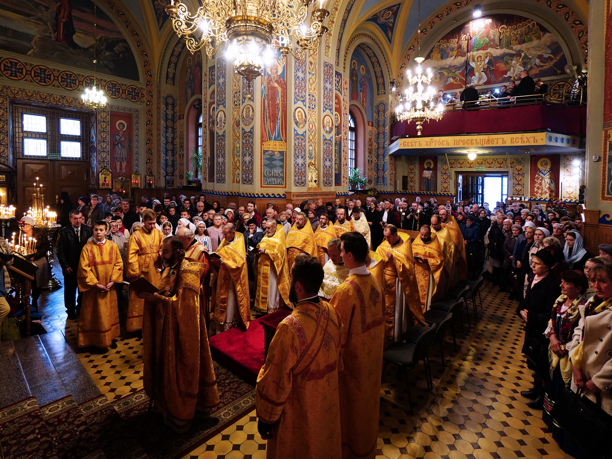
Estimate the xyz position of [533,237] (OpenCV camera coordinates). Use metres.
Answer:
(4.14, 0.14, 6.44)

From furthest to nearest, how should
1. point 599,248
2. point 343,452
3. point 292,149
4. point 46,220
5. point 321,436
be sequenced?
1. point 292,149
2. point 46,220
3. point 599,248
4. point 343,452
5. point 321,436

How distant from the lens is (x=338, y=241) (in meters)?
3.42

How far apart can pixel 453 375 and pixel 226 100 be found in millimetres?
10297

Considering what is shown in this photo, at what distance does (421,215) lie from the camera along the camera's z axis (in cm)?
1079

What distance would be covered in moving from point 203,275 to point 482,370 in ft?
12.5

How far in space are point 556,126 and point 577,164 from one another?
3324 millimetres

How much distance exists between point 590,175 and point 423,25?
1504 centimetres

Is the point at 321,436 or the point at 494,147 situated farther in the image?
the point at 494,147

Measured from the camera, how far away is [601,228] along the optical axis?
6.33 metres

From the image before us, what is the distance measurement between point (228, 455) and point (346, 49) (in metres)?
15.8

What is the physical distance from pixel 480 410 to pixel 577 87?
53.1ft

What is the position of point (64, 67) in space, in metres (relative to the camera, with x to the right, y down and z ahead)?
(-9.86, -6.62, 14.80)

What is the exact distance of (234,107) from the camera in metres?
11.5

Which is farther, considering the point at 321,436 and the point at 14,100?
the point at 14,100

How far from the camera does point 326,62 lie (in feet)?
41.1

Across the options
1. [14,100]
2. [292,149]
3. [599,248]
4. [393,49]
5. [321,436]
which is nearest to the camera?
[321,436]

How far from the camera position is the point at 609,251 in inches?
190

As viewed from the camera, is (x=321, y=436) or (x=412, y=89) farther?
(x=412, y=89)

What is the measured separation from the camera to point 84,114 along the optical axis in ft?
51.5

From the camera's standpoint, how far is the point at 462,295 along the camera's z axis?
5320 mm

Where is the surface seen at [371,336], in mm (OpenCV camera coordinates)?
(510, 828, 2769)

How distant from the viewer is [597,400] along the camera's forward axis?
2.74 metres
